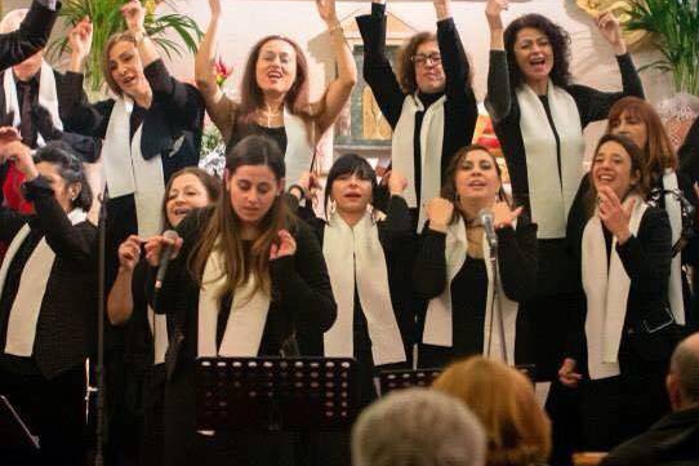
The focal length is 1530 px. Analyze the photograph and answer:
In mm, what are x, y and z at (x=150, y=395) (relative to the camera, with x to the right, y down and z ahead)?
(-829, 677, 6353)

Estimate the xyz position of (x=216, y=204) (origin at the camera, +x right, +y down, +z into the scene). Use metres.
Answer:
(-0.54, -0.11, 6.18)

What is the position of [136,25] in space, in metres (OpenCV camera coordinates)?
(-1.04, -1.02, 7.43)

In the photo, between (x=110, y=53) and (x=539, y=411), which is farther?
(x=110, y=53)

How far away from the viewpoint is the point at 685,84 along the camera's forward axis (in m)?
9.88

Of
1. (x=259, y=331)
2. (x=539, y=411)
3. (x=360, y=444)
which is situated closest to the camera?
(x=360, y=444)

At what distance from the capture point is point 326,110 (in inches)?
280

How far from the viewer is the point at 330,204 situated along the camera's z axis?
267 inches

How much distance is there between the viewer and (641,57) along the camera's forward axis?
33.2ft

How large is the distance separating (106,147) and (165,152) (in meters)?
0.30

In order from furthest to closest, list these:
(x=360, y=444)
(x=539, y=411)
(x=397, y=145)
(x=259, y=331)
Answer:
1. (x=397, y=145)
2. (x=259, y=331)
3. (x=539, y=411)
4. (x=360, y=444)

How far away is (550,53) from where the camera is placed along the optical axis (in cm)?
719

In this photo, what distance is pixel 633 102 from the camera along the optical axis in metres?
7.10

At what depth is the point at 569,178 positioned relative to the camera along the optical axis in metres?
7.09

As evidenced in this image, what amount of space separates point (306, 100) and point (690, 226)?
1896 mm

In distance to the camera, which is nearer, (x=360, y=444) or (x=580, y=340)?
(x=360, y=444)

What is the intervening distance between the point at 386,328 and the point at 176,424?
121cm

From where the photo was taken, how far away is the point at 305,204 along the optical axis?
6908mm

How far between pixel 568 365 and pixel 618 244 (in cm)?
58

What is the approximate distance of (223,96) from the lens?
7352 millimetres

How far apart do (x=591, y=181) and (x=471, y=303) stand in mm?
807

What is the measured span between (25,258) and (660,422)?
3654mm
